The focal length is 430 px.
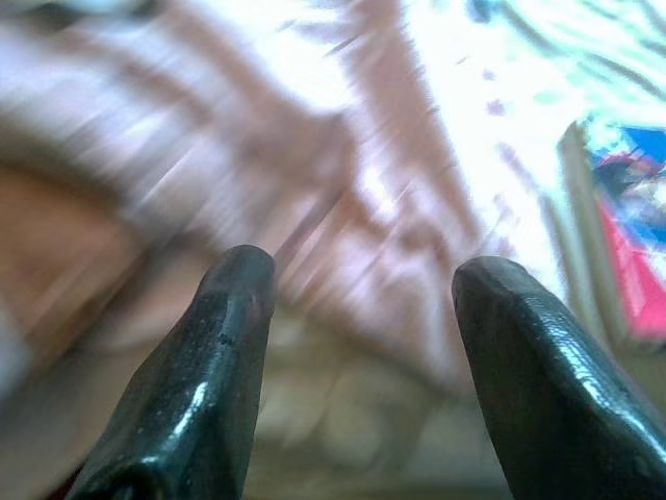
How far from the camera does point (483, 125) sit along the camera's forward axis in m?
0.226

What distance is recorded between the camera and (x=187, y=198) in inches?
6.95

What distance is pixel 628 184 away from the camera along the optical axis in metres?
0.261

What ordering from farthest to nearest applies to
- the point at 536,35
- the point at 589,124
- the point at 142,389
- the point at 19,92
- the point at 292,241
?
the point at 536,35, the point at 589,124, the point at 292,241, the point at 19,92, the point at 142,389

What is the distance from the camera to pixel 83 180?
159 mm

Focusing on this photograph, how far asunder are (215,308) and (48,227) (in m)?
0.121

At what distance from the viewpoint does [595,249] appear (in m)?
0.239

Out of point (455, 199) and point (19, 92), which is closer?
point (19, 92)

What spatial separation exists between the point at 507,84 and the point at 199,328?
27.4cm

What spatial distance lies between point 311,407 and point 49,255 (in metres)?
0.138

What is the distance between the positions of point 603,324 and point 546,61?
22.4 centimetres

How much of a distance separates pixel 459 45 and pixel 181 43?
15.7 cm

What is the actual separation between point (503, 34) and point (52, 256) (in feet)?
1.072

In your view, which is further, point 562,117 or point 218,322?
point 562,117

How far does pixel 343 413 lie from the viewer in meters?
0.217

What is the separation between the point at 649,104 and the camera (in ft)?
1.020

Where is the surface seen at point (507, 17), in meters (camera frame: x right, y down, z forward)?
(0.140, -0.188, 0.336)

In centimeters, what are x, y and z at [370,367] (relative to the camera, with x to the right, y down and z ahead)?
(1.9, 5.9, 21.2)

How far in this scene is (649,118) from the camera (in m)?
0.303

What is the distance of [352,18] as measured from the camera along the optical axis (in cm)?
25.4

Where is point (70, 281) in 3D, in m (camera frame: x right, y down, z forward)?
(-0.098, 0.012, 0.155)

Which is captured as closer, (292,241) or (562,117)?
(292,241)

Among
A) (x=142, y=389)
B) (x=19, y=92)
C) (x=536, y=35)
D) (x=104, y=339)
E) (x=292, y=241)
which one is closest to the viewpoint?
(x=142, y=389)
